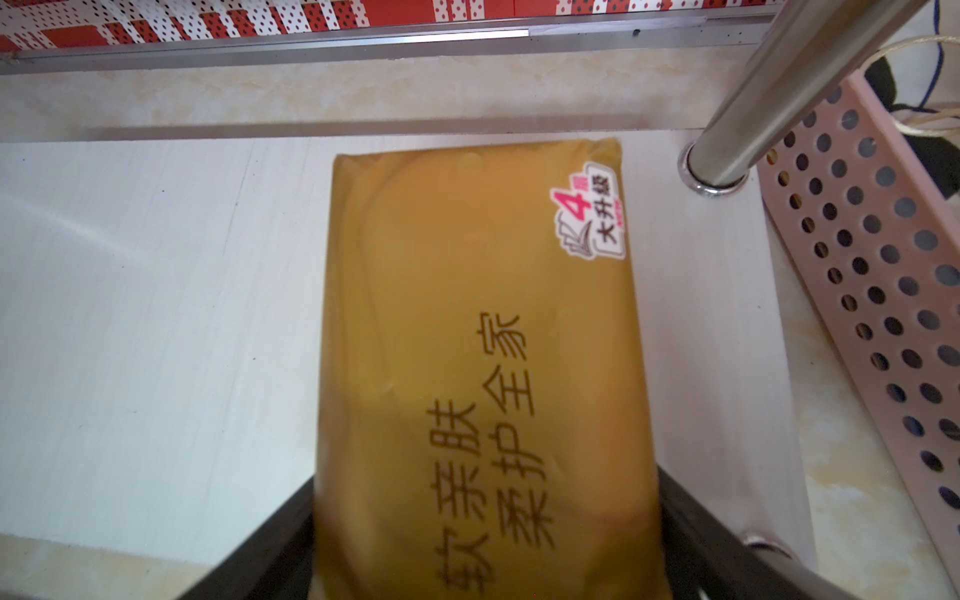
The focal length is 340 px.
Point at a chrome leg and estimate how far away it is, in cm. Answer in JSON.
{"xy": [768, 93], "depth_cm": 11.5}
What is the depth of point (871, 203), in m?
0.157
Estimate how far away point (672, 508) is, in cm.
7.3
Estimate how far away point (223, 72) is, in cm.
31.0
